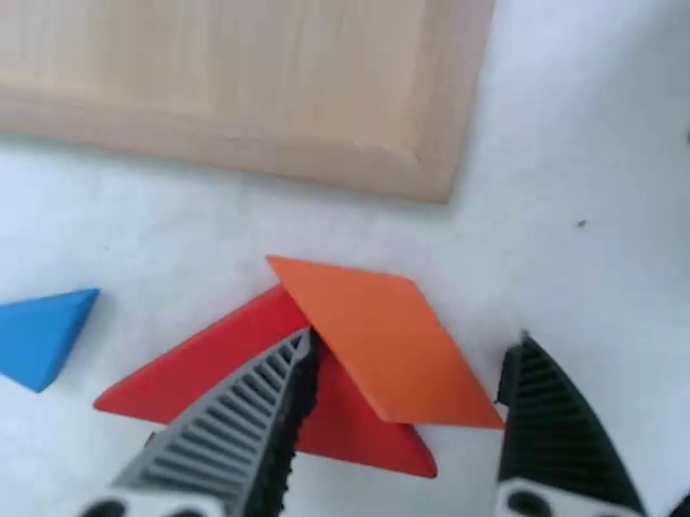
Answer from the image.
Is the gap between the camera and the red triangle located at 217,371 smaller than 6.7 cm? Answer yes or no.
No

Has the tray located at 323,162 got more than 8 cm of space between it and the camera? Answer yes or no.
Yes

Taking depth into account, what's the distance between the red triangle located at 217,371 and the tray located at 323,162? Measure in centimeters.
Roughly 6 cm

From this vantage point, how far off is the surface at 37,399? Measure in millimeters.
Roughly 137 mm

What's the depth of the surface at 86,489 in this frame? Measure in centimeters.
Roughly 15 cm

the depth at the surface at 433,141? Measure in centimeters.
Roughly 11 cm

